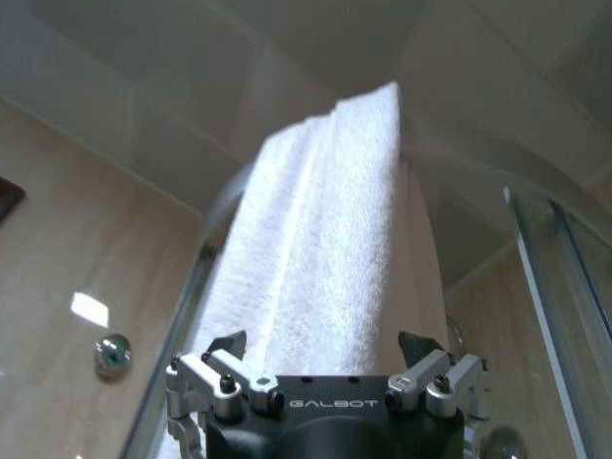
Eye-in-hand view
distance from the spot at pixel x=45, y=403 to the spot at pixel x=592, y=269?
A: 1.689 metres
B: 1.134 metres
B
Which is farther from the spot the photo was taken from, the spot at pixel x=592, y=269 or the spot at pixel x=116, y=435?
A: the spot at pixel x=592, y=269
B: the spot at pixel x=116, y=435
B
distance camera the spot at pixel x=207, y=186
A: 0.555 metres
B: 1.105 metres
B
Depth reading at the spot at pixel x=45, y=403?
A: 1.568 metres
B: 0.789 metres
B
Depth to the spot at pixel x=63, y=70, please.
A: 3.410 metres
B: 0.504 metres
C: 1.803 metres
D: 0.953 metres
D
The spot at pixel x=14, y=398 is how far from the camera?
A: 0.353 metres
B: 0.770 metres
C: 1.679 metres
D: 0.162 metres
B
How far away does the spot at pixel x=370, y=18 sit from the point where this was shot?
A: 0.368 metres
B: 1.533 metres
C: 0.751 metres
D: 3.128 metres
C
